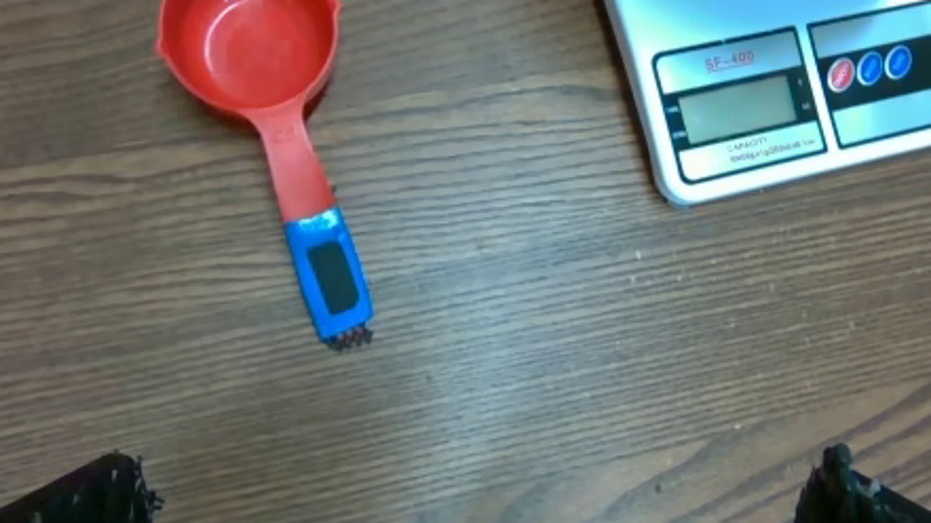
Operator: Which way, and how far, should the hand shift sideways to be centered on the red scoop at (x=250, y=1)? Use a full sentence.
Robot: Lining my fingers up with the red scoop at (x=250, y=1) takes a sideways move of 0.093 m left.
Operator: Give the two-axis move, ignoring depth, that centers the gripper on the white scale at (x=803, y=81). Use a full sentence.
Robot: Aiming the tool tip at the white scale at (x=803, y=81) without moving forward requires 0.136 m right and 0.010 m up.
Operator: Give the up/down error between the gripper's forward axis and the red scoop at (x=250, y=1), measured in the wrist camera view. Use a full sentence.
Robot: In the wrist view, the vertical jog that puts the tool tip in line with the red scoop at (x=250, y=1) is 0.043 m up.
